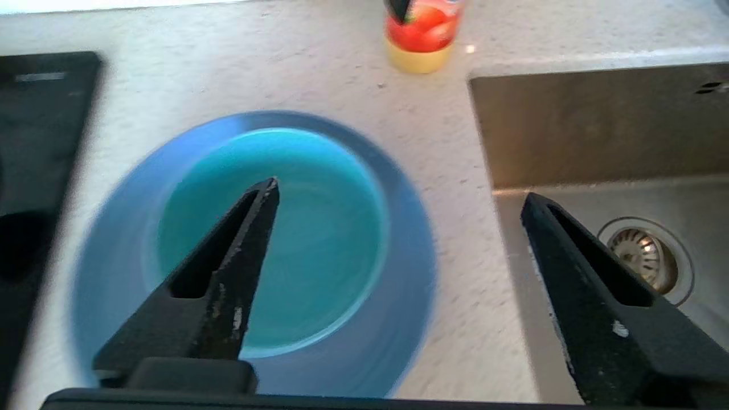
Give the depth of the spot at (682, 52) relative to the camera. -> 29.2cm
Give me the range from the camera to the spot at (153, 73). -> 28.5cm
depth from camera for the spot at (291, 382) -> 17.7cm
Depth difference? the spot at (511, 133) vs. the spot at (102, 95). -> 8.7cm
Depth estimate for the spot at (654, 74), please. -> 30.8cm
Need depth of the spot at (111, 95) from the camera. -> 27.5cm
